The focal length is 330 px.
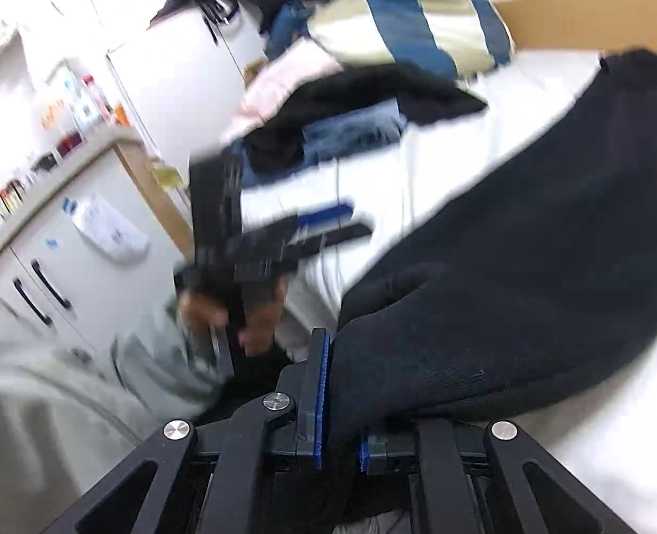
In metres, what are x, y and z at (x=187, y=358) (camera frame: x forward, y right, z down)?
(0.286, -0.136, 0.089)

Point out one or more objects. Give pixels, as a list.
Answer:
- white bed (651, 402)
- black garment (546, 260)

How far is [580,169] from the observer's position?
0.258 metres

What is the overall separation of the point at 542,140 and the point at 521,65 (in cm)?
67.0

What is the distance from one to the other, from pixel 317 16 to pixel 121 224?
779mm

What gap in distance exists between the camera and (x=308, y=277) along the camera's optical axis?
0.353m

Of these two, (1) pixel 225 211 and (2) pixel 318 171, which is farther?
(2) pixel 318 171

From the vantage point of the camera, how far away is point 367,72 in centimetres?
57.9

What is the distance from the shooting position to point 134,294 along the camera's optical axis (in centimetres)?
57.7

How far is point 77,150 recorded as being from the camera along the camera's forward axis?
0.415 m

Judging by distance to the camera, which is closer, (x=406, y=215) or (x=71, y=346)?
(x=406, y=215)

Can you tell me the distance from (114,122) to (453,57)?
2.955 feet

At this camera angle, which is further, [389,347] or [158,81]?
[158,81]

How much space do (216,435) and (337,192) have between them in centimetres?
45.5

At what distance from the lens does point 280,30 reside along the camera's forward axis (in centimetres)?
83.0

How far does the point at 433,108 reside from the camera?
56.3 centimetres

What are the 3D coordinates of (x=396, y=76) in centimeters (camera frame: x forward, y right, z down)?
(56.6, 13.4, -38.2)

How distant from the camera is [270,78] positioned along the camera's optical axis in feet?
2.826
